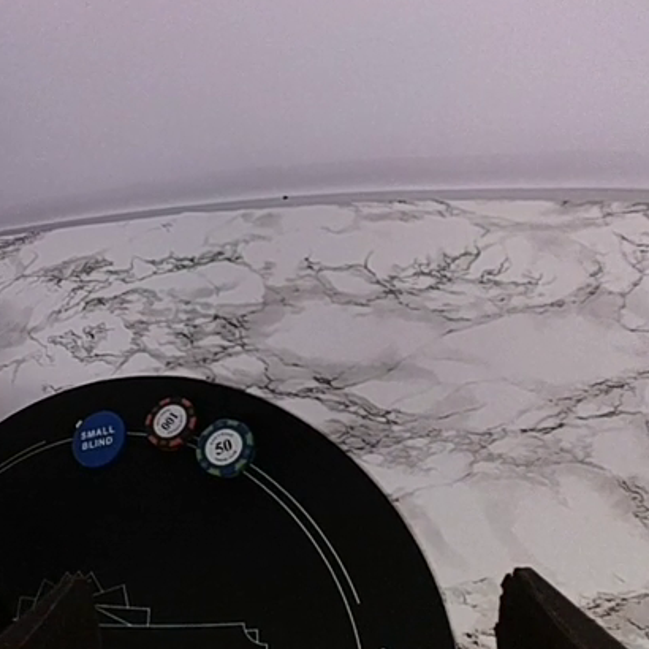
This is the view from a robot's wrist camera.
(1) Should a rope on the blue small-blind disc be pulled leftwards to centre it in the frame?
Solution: No.
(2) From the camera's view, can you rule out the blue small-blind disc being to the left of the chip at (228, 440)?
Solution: No.
